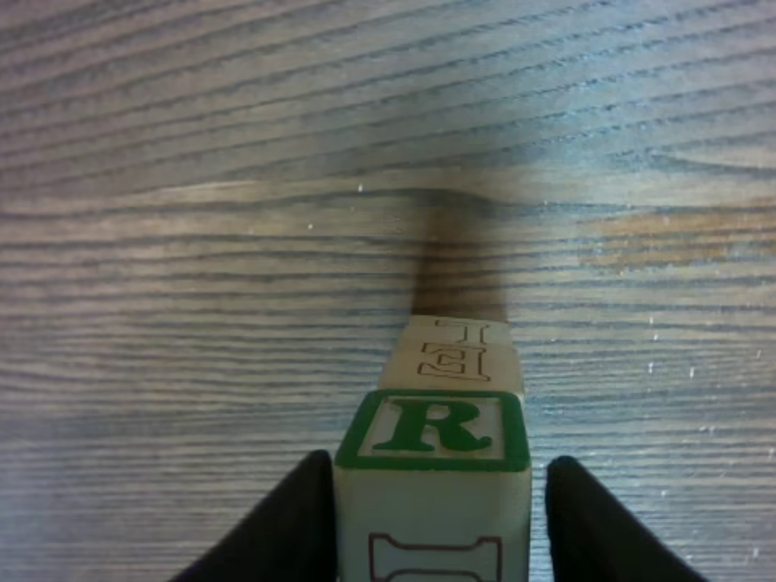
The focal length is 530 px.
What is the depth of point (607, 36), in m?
0.145
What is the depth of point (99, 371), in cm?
17.3
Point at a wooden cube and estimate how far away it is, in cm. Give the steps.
Position in the image: (434, 474)
Opposite edges: (335, 485), (531, 485)
Size in the image = 531 − 335 = 196 px
Physical size ≈ 2.9 cm
Distance = focal length × physical size ÷ size in the image = 530 × 2.9 ÷ 196 = 7.8 cm
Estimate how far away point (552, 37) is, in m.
0.145
